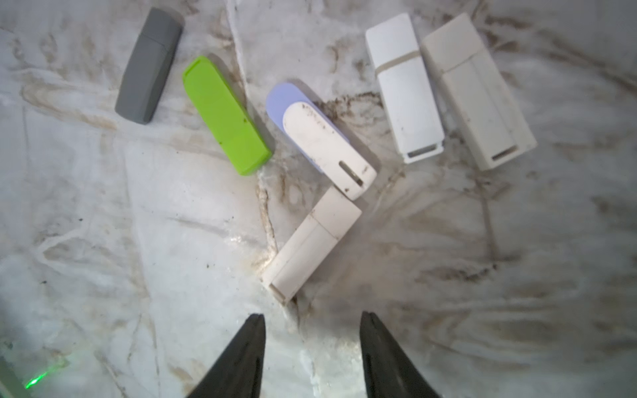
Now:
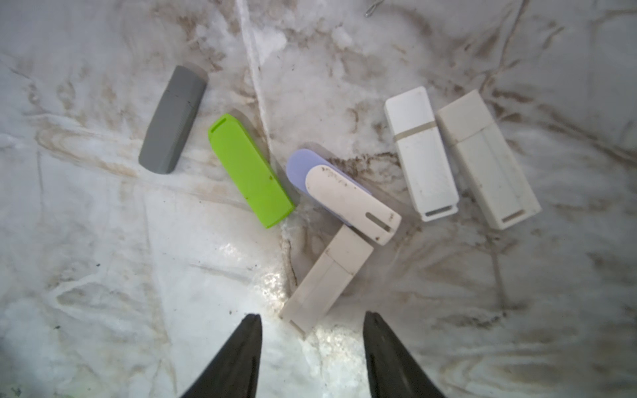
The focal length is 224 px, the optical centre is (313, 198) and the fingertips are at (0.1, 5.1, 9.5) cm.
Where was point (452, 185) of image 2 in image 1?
[436, 121]
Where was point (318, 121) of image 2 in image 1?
[296, 62]
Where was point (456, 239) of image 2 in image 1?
[442, 185]
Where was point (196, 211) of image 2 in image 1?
[173, 162]
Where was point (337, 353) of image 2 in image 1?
[315, 309]
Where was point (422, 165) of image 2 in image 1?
[404, 99]
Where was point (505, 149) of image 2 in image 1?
[497, 79]
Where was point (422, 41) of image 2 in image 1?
out of view
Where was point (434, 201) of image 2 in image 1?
[417, 139]
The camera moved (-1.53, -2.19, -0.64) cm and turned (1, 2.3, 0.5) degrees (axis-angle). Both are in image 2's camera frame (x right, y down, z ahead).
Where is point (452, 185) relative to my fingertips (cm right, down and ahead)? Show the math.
In image 1: (436, 121)
Lens distortion: small
With the camera's turn undone = (436, 121) rotated by (-1, -2.3, -0.5) degrees = (423, 126)
Shift in y = 126 − 185 = -59 px
Pixels from centre = 126 − 198 = -72 px
Depth = (focal length × move down − pixels from centre × move ahead) / shift = (224 × (-2.19) − (-72) × (-0.64)) / (-59) = (-490.56 − 46.08) / (-59) = -536.64 / (-59) = 9.1 cm
Right of the camera = (x − centre x) × depth / focal length = (452 − 313) × 9.1 / 224 = 5.6 cm
Down from the camera = (y − centre y) × depth / focal length = (185 − 198) × 9.1 / 224 = -0.5 cm
Offset = (right, down, depth) − fingertips = (5.6, -0.5, 9.1) − (0.1, 5.1, 9.5) = (5.5, -5.6, -0.4) cm
Between the fingers? no
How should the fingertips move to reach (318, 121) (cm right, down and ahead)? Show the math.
In image 1: (296, 62)
Lens distortion: small
With the camera's turn undone = (296, 62) rotated by (-1, -2.3, -0.5) degrees = (286, 67)
Shift in y = 67 − 121 = -54 px
Pixels from centre = 67 − 198 = -131 px
Depth = (focal length × move down − pixels from centre × move ahead) / shift = (224 × (-2.19) − (-131) × (-0.64)) / (-54) = (-490.56 − 83.84) / (-54) = -574.4 / (-54) = 10.6 cm
Right of the camera ≈ 0.2 cm
Down from the camera ≈ -3.4 cm
Offset = (right, down, depth) − fingertips = (0.2, -3.4, 10.6) − (0.1, 5.1, 9.5) = (0.1, -8.5, 1.1) cm
Between the fingers? no
